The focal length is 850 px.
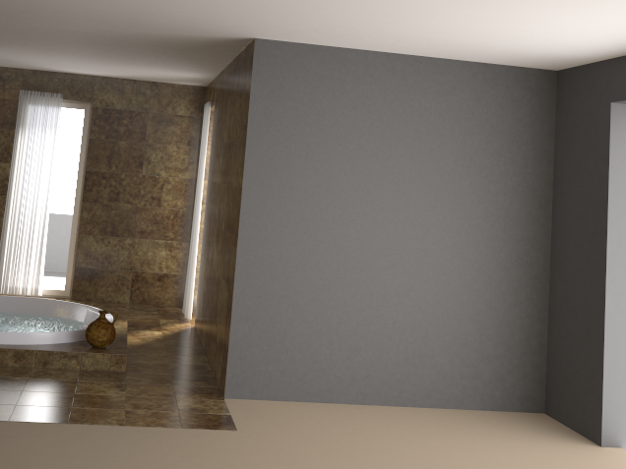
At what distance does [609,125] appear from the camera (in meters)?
5.78

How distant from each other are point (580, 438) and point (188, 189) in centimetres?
517

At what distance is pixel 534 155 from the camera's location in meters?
6.48

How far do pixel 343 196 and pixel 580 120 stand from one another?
1.77m

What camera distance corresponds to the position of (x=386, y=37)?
18.3 feet

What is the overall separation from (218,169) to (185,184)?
2105 mm

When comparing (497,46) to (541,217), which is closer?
(497,46)

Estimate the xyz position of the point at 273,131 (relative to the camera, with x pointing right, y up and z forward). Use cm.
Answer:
(-28, 73, 604)

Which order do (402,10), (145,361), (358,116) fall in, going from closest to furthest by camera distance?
1. (402,10)
2. (358,116)
3. (145,361)

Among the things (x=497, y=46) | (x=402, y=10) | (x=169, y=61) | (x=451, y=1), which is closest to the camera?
(x=451, y=1)

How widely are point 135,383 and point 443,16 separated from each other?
3.38 m

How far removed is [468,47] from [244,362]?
8.68 ft

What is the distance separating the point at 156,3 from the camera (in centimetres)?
493

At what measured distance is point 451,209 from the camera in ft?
20.9

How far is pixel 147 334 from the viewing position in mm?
8043

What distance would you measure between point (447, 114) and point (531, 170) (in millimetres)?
761

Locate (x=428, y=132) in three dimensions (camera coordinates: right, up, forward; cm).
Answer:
(85, 75, 629)

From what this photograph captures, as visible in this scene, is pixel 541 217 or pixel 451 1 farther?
pixel 541 217

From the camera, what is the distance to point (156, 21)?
5552 mm

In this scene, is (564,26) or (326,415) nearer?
(564,26)

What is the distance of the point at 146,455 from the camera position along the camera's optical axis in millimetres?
4796

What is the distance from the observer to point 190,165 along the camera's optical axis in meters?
9.72

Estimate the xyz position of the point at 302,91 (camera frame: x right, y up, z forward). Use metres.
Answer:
(-0.07, 1.02, 6.06)
